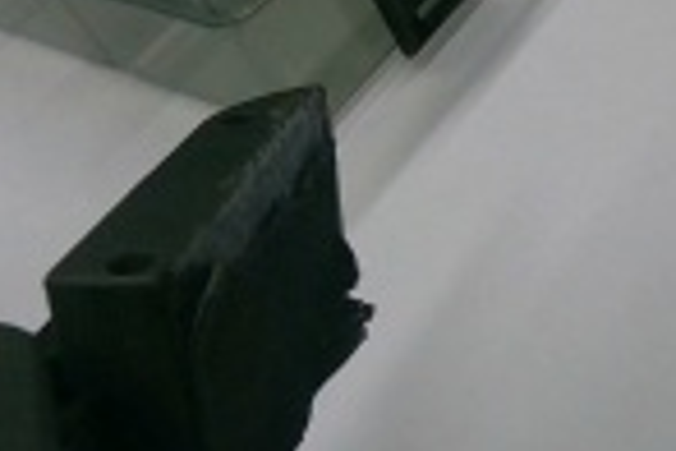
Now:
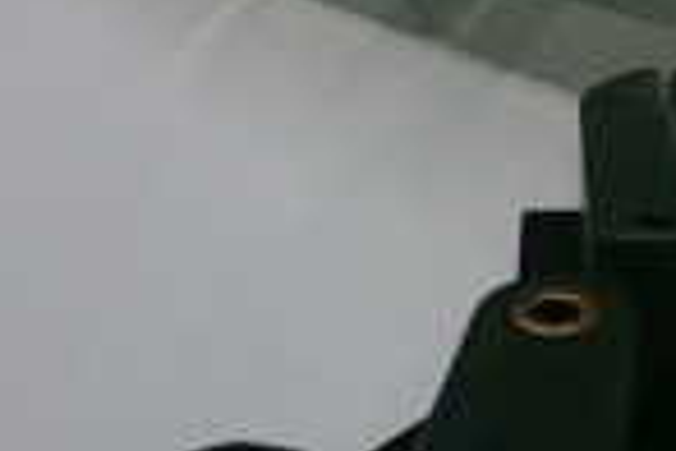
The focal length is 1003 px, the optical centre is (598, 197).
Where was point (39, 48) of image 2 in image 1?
out of view
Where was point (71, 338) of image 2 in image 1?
out of view
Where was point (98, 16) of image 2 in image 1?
out of view
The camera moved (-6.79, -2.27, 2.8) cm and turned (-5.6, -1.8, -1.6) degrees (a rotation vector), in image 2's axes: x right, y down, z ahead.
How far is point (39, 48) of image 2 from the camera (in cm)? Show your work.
In image 1: out of view, so can't triangulate
Depth ≈ 23.2 cm
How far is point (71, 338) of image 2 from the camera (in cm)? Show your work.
In image 1: out of view, so can't triangulate
Depth ≈ 18.0 cm
